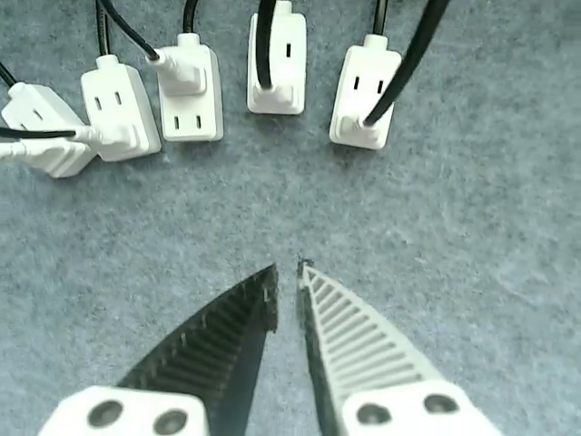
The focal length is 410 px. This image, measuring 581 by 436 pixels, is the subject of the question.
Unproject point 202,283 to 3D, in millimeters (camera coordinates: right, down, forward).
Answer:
(-55, 42, 258)

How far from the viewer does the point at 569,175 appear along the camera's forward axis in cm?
22.2

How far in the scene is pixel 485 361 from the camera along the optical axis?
0.824 feet

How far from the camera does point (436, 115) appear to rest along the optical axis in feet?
0.728

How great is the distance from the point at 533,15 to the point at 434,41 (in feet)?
0.163

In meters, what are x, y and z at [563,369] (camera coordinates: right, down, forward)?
(0.165, 0.092, 0.247)

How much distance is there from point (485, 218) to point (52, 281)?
10.67 inches

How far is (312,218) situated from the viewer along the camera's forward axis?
9.50 inches

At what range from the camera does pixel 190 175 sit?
0.799ft

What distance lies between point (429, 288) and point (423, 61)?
128 millimetres

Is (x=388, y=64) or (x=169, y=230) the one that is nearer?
(x=388, y=64)

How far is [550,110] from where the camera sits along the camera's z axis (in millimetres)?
216

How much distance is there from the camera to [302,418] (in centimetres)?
27.3

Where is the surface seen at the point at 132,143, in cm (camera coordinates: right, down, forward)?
(-8.3, -3.9, 21.5)

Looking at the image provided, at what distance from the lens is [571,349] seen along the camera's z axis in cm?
24.4

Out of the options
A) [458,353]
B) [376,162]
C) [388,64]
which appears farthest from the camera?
[458,353]

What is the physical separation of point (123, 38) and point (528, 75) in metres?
0.220

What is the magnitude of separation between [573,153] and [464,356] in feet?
0.432

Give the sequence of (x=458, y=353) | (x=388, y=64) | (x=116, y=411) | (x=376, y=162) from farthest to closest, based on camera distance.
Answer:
(x=458, y=353)
(x=376, y=162)
(x=388, y=64)
(x=116, y=411)

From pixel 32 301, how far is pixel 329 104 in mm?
231

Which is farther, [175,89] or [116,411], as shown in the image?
[175,89]

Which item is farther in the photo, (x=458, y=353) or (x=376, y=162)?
(x=458, y=353)

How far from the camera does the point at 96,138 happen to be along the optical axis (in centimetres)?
19.5
